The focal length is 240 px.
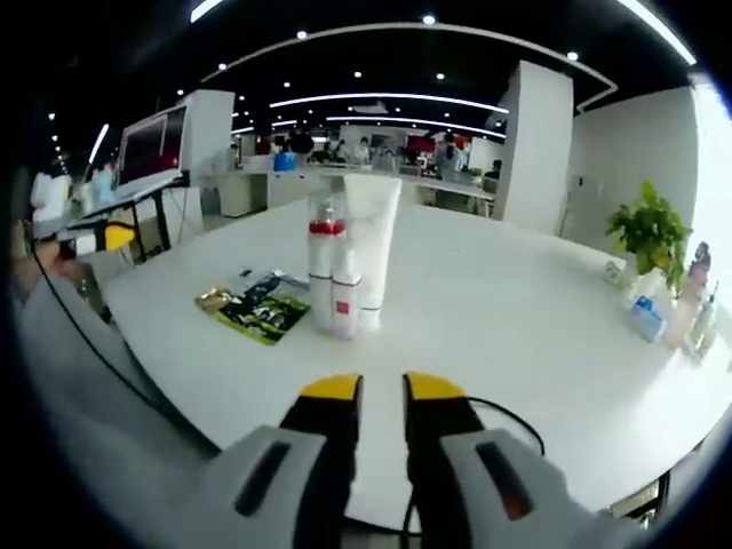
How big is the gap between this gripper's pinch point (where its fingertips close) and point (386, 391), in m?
0.12

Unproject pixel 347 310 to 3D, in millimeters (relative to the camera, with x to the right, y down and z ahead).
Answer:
(-34, 45, 258)

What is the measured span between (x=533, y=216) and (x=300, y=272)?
2622mm

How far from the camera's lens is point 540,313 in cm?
36.4

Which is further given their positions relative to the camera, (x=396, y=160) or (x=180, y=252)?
(x=396, y=160)

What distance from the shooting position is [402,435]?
0.580 ft

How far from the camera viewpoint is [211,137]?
318.2 cm

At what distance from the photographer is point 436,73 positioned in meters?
2.97

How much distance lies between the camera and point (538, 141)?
1837mm

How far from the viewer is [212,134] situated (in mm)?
3173

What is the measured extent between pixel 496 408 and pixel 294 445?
0.23 m

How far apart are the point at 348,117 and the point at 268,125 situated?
213.1cm

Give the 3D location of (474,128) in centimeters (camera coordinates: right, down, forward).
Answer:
(227.6, -334.1, 466.5)

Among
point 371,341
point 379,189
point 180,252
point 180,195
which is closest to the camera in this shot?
point 379,189

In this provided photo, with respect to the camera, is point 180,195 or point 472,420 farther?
point 180,195

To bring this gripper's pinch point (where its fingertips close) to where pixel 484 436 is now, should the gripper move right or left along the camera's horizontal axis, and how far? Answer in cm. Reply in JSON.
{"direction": "right", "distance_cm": 2.1}

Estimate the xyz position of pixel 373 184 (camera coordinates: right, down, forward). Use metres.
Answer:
(-0.005, -0.085, 0.231)

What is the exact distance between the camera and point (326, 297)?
0.861 feet

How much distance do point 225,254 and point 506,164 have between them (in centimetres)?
284.8

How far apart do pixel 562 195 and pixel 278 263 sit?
2.79m

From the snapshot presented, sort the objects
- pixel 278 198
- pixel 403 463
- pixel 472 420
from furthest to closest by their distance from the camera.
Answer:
pixel 278 198
pixel 403 463
pixel 472 420

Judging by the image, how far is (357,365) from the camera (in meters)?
0.25

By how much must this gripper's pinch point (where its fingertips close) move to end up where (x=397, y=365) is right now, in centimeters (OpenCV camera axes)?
(1.0, 5.4, 12.8)

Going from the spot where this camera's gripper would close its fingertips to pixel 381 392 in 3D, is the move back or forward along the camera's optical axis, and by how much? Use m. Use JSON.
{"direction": "forward", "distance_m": 0.093}

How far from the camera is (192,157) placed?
9.762 ft

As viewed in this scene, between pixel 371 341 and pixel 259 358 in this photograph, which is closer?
pixel 259 358

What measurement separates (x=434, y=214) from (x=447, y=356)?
812 millimetres
